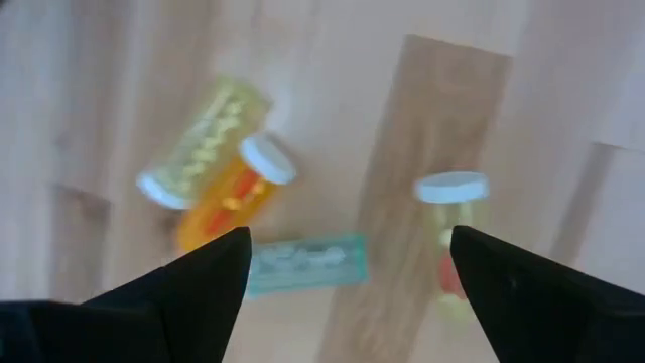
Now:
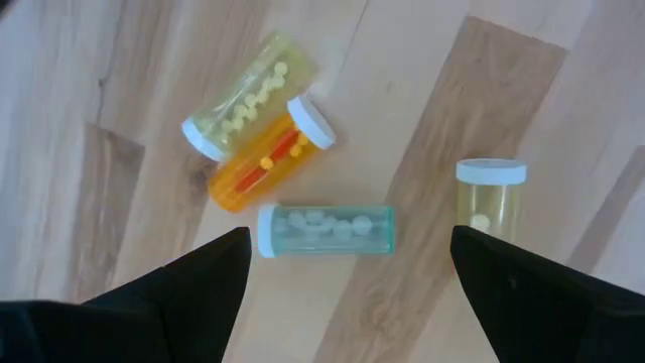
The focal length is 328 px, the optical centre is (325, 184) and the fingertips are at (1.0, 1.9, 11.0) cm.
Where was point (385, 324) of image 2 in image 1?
[375, 348]
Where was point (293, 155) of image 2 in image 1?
[257, 192]
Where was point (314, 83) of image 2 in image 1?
[269, 118]
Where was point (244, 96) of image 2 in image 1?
[200, 140]
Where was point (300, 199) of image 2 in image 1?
[272, 234]
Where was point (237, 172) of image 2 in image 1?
[204, 215]
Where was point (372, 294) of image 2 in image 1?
[356, 321]
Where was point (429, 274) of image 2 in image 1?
[410, 294]
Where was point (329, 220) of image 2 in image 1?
[300, 254]
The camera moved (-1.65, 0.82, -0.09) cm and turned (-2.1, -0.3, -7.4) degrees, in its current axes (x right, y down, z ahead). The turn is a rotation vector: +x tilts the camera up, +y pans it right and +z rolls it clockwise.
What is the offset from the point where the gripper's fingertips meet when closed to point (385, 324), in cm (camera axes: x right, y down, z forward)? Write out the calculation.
Match in image 1: (375, 348)
Lens distortion: small
With the camera's turn undone = (375, 348) rotated by (2.1, 0.3, 7.4) degrees = (355, 338)
Shift in x = 355 - 385 = -30 px
Pixels from centre = 355 - 325 = 30 px
Depth = (focal length · move right - pixels from centre · move ahead) / shift = (328 · (-1.65) - 30 · (-0.09)) / (-30) = (-541.2 - (-2.7)) / (-30) = -538.5 / (-30) = 17.9 cm
Right of the camera = (x - centre x) · depth / focal length = (385 - 325) · 17.9 / 328 = 3.3 cm
Down from the camera = (y - centre y) · depth / focal length = (324 - 184) · 17.9 / 328 = 7.6 cm
From the fingertips = (right, down, depth) - fingertips = (3.3, 7.6, 17.9) - (1.0, 1.9, 11.0) = (2.3, 5.7, 6.9) cm
Between the fingers? no
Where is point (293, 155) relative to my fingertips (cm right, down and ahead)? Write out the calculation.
Match in image 1: (257, 192)
Lens distortion: small
With the camera's turn undone = (257, 192) rotated by (2.1, 0.3, 7.4) degrees = (259, 171)
Shift in x = 259 - 293 = -34 px
Pixels from centre = 259 - 325 = -66 px
Depth = (focal length · move right - pixels from centre · move ahead) / shift = (328 · (-1.65) - (-66) · (-0.09)) / (-34) = (-541.2 - 5.94) / (-34) = -547.14 / (-34) = 16.1 cm
Right of the camera = (x - centre x) · depth / focal length = (293 - 325) · 16.1 / 328 = -1.6 cm
Down from the camera = (y - centre y) · depth / focal length = (155 - 184) · 16.1 / 328 = -1.4 cm
From the fingertips = (right, down, depth) - fingertips = (-1.6, -1.4, 16.1) - (1.0, 1.9, 11.0) = (-2.6, -3.3, 5.1) cm
Between the fingers? no
